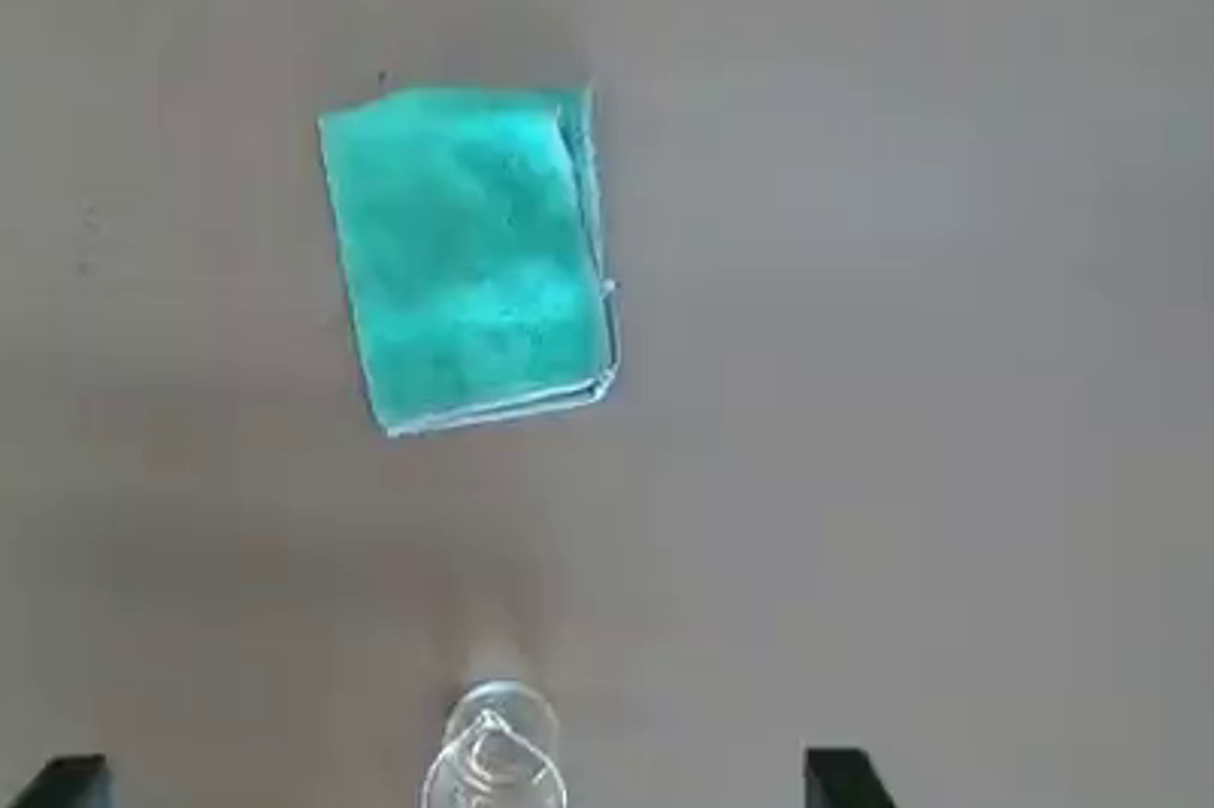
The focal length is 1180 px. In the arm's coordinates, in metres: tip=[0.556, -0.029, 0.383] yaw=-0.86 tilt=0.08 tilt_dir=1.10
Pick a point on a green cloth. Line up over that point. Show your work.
Green cloth: at (464, 258)
Spot straight below the gripper: (543, 427)
Offset right in the picture ~ -0.033 m
Offset up in the picture ~ 0.076 m
Picture right, in the arm's axes = (cos(yaw), sin(yaw)) = (cos(-0.86), sin(-0.86)) = (0.652, -0.758)
Picture up, in the arm's axes = (-sin(yaw), cos(yaw)) = (0.758, 0.652)
Move = offset right * picture right + offset up * picture up = -0.033 * (0.652, -0.758) + 0.076 * (0.758, 0.652) = (0.036, 0.075) m
New position = tip + move = (0.556, -0.029) + (0.036, 0.075) = (0.592, 0.046) m
Distance to move = sqrt(0.036**2 + 0.075**2) = 0.083 m
Lined up already (within 0.02 m)? 0.083 >= 0.02, so no
